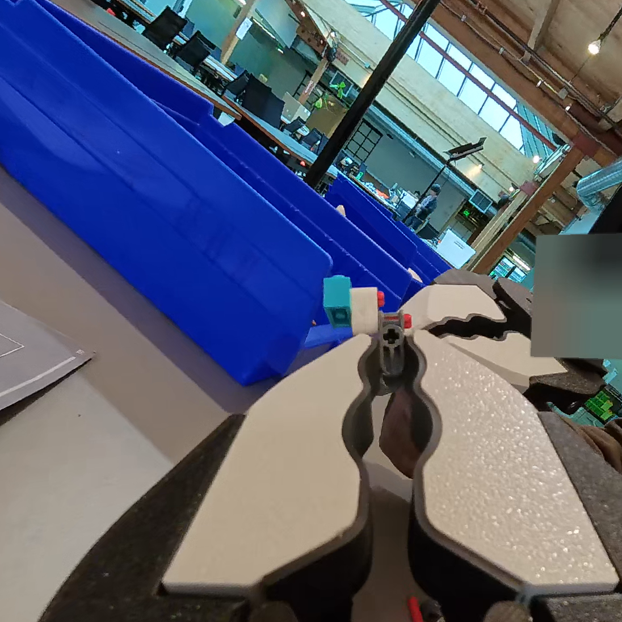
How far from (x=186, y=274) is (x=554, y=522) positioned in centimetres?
27.1

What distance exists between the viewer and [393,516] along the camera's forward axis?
26.8 cm

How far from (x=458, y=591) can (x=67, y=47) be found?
360 mm

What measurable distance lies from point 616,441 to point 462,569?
1.362ft

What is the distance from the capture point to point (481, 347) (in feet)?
0.54

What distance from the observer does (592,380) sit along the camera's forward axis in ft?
0.63

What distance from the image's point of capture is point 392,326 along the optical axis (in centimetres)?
13.5

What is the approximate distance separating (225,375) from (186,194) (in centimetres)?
10.9

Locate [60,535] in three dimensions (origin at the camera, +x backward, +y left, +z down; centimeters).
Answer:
(-15.8, 8.0, 7.5)

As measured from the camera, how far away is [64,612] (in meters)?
0.06

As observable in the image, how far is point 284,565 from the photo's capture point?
0.06 meters

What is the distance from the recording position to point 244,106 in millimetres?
4836

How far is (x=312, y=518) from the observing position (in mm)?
70

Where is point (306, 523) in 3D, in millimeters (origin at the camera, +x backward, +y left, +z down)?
(-69, 0, 34)

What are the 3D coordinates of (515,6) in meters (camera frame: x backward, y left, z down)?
(-4.980, -2.219, -3.154)

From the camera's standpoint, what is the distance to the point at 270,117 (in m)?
5.07
